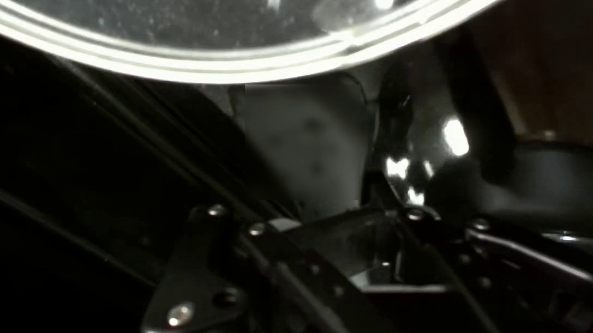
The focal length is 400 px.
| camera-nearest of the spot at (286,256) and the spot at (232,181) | spot at (286,256) |
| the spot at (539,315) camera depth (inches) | 3.0 |
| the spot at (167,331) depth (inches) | 3.2 |
